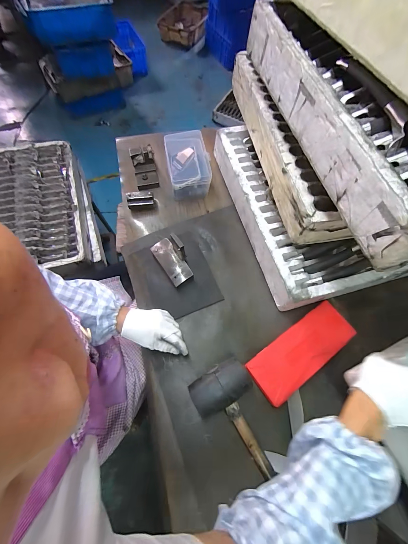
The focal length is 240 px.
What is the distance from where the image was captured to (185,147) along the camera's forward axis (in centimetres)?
72.3

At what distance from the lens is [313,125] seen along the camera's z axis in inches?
14.44

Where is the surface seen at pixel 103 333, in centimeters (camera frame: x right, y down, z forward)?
(-18.6, 11.4, 43.6)

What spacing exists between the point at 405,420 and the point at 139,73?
9.159 feet

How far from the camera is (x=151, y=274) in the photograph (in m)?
0.588

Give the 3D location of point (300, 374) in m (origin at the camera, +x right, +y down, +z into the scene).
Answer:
(0.198, 0.210, 0.488)

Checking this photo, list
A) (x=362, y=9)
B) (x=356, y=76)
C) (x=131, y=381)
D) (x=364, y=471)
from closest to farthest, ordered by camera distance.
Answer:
(x=364, y=471), (x=362, y=9), (x=356, y=76), (x=131, y=381)

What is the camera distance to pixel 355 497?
27.4cm

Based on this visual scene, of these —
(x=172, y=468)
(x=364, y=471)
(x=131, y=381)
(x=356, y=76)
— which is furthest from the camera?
(x=131, y=381)

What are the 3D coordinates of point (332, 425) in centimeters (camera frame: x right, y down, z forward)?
(16.5, 19.6, 30.5)

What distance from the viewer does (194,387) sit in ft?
1.485

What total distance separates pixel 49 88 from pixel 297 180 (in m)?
2.519

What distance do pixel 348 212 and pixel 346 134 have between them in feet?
0.332

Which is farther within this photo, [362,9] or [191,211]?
[191,211]

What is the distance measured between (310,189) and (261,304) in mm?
280

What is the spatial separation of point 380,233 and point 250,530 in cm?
37.7

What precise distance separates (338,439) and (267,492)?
0.357ft

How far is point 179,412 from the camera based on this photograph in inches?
19.25

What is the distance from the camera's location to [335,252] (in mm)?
562

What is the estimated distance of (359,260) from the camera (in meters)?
0.543

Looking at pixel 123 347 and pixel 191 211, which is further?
pixel 191 211

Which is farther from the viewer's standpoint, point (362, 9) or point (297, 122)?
point (297, 122)

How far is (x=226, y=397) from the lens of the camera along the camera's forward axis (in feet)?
1.421
